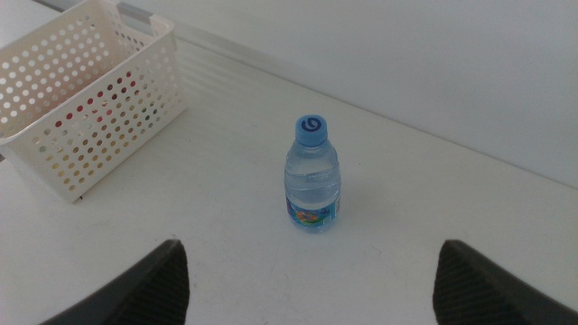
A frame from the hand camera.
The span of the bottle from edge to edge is 60 millimetres.
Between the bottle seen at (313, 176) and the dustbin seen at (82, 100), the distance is 292 millimetres.
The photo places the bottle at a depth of 424 millimetres.
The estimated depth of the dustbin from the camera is 489 millimetres.
